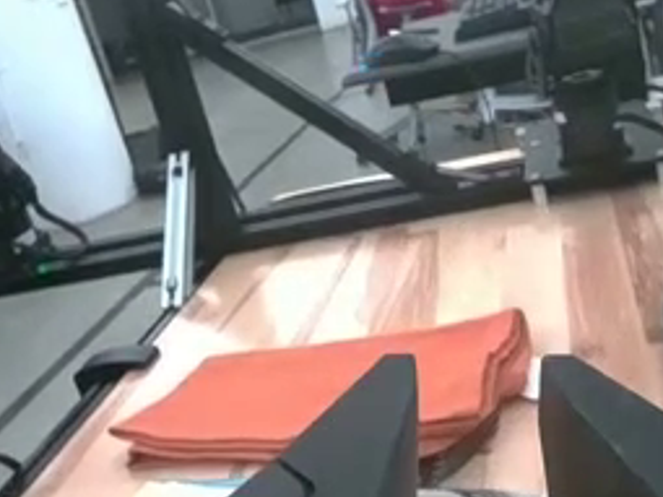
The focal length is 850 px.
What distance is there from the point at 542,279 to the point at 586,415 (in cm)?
51.6

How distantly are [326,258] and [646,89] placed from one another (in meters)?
0.315

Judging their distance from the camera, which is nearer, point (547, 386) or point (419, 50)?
point (547, 386)

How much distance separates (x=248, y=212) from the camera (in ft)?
2.967

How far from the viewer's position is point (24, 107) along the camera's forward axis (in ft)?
12.597

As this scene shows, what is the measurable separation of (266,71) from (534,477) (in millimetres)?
487

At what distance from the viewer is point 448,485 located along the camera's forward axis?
15.71 inches

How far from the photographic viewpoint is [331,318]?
0.624 m

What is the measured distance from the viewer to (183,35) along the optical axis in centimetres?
75.9

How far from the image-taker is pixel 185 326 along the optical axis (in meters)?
0.697

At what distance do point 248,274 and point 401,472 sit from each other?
2.291 ft

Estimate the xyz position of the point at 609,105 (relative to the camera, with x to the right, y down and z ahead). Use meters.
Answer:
(0.242, -0.124, 0.713)

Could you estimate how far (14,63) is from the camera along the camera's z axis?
12.437 feet

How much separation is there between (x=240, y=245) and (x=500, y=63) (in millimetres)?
573

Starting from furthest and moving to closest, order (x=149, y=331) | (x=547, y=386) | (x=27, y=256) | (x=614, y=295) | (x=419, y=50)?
1. (x=419, y=50)
2. (x=27, y=256)
3. (x=149, y=331)
4. (x=614, y=295)
5. (x=547, y=386)

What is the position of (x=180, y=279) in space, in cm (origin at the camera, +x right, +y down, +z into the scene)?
(-13.0, 2.7, 75.2)

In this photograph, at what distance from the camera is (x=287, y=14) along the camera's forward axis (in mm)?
4554

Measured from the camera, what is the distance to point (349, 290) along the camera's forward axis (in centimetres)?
66.9

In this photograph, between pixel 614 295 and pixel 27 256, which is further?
pixel 27 256

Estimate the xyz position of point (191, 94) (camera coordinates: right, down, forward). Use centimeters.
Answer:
(-12.6, -14.0, 77.7)

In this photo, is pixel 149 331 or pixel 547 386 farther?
pixel 149 331

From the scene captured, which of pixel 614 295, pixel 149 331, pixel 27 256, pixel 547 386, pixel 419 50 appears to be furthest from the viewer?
pixel 419 50

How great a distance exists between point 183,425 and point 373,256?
0.271 meters
